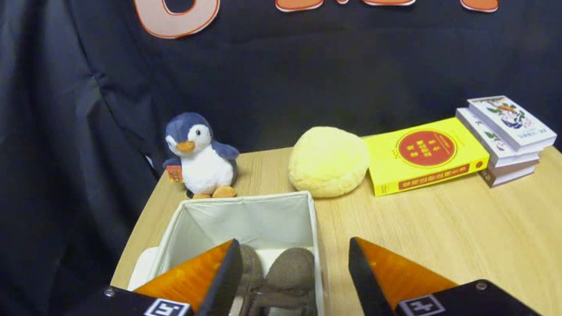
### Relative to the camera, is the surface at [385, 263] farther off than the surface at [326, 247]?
nope

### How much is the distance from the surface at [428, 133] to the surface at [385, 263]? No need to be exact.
535 millimetres

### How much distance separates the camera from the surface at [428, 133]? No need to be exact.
535 millimetres

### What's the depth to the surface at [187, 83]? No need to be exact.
724 millimetres

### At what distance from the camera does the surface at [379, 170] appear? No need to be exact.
498 millimetres

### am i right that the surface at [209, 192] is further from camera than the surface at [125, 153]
nope

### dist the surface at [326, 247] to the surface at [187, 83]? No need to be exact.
643 millimetres

